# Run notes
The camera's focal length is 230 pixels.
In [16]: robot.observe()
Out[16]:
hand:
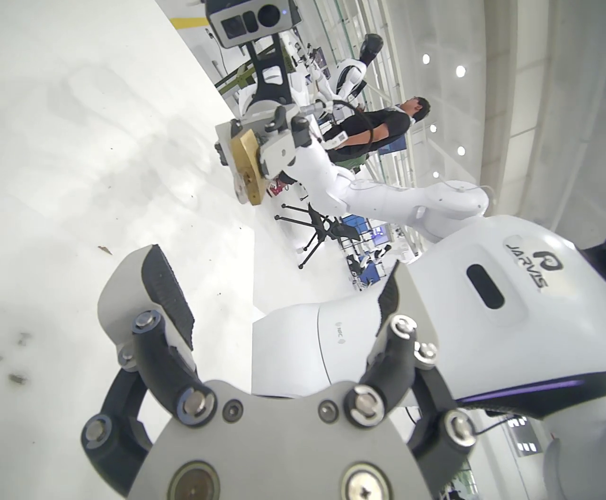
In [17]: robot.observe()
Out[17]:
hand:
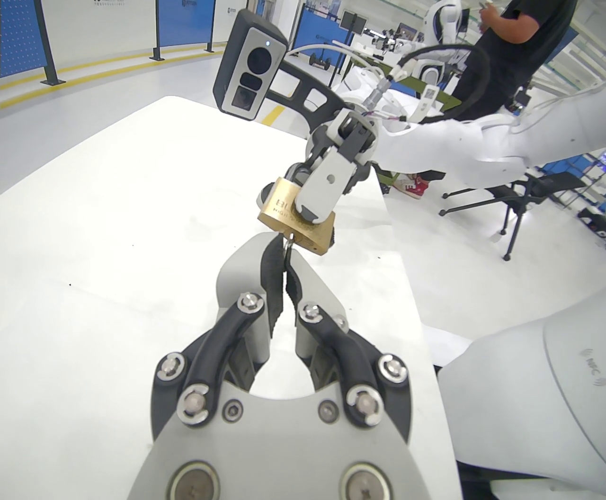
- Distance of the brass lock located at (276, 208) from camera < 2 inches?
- No.
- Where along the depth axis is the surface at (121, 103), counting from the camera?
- Approximately 68.5 inches.
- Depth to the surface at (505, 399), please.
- Around 10.0 inches.
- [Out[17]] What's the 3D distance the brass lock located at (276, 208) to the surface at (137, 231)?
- I get 9.5 inches.
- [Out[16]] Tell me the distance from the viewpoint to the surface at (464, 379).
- Roughly 11.4 inches from the viewpoint.
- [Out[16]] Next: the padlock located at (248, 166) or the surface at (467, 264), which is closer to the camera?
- The padlock located at (248, 166) is closest.
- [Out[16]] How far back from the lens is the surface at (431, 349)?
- Estimated at 3.1 inches.
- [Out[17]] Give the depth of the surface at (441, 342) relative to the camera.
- Close to 24.6 inches.
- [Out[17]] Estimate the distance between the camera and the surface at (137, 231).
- I'd say 11.1 inches.
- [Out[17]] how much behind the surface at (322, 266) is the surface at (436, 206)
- Approximately 74.1 inches.
